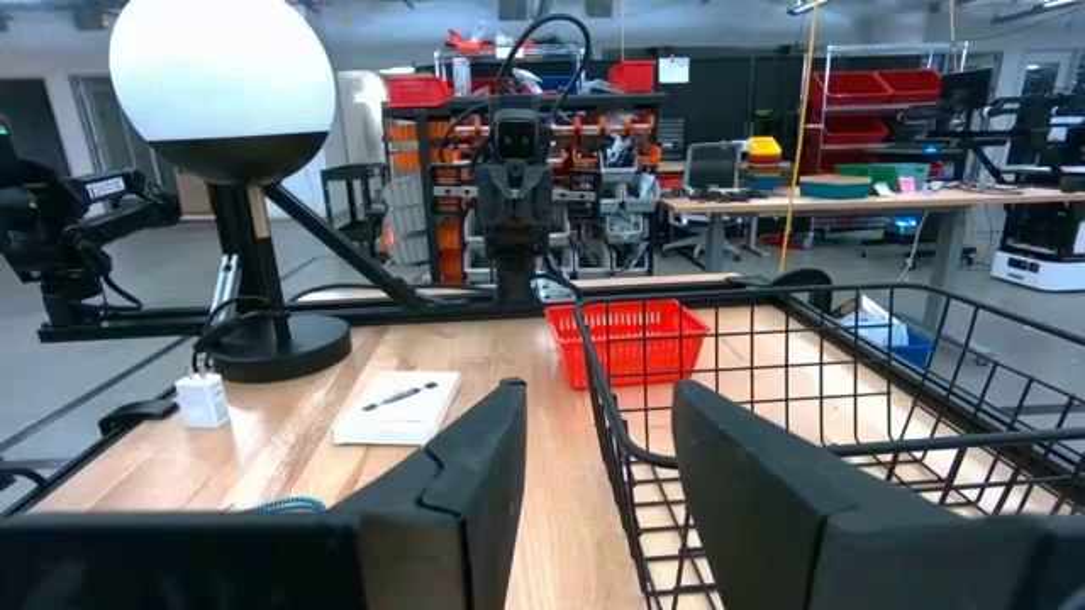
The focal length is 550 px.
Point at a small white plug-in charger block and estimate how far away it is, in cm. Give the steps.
Position in the image: (200, 392)
Edges: (196, 372), (206, 428)
Size in the image = sqrt((206 - 196)^2 + (428 - 372)^2) = 57 px
Actual size ≈ 5.1 cm
Distance from the camera = focal length * actual size / size in the image = 550 * 5.1 / 57 = 49.2 cm
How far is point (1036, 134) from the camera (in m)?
3.544
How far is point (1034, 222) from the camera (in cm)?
350.3
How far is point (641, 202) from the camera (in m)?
2.332
